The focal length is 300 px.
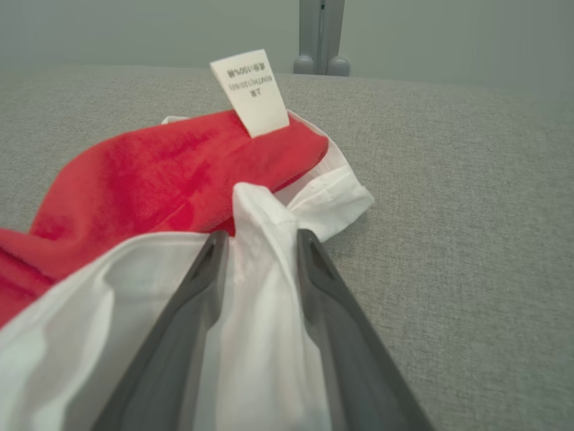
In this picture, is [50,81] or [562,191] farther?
[50,81]

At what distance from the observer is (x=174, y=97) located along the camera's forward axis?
0.254 metres

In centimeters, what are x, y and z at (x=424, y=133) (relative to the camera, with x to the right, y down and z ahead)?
(9.8, -5.9, 22.3)

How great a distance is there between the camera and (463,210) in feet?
0.584

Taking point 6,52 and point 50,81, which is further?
point 6,52

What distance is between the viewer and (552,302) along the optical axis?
0.483 feet

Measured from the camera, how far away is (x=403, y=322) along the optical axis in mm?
138

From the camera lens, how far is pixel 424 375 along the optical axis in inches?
4.98

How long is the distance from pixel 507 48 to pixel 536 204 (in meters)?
0.432

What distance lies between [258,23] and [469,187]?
1.603ft

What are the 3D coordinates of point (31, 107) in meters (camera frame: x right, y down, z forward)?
(-0.245, -0.104, 0.250)

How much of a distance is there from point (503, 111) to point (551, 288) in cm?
15.7

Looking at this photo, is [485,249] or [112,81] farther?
[112,81]

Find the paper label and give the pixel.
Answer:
(257, 93)

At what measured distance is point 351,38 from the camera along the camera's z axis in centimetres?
51.8

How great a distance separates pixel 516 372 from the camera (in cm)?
12.9

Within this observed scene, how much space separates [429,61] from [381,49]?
0.264 feet

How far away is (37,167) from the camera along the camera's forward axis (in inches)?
7.75
